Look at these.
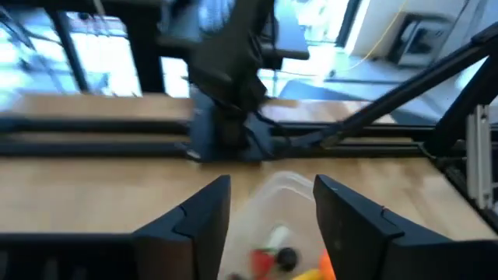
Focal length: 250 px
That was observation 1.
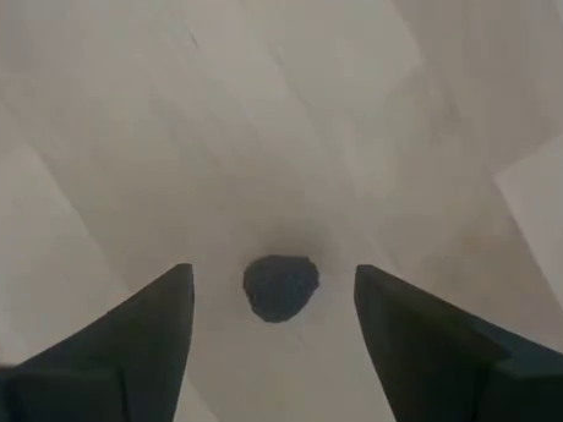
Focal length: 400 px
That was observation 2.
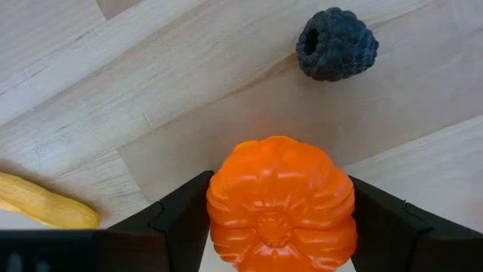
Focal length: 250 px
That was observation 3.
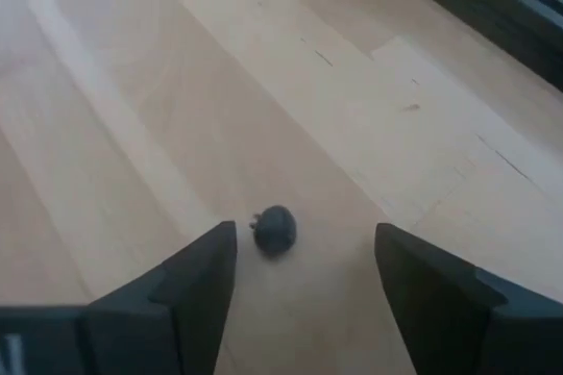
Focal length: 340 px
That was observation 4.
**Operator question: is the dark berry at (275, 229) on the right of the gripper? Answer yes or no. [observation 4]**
no

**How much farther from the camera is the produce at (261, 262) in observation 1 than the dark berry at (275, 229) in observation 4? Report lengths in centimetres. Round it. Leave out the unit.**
14

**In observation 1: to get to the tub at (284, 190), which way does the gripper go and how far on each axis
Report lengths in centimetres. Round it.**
right 3, down 9, forward 15

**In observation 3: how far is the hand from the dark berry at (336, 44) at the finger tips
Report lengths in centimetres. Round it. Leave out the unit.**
6

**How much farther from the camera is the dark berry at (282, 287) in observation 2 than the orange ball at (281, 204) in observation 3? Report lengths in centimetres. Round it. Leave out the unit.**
7

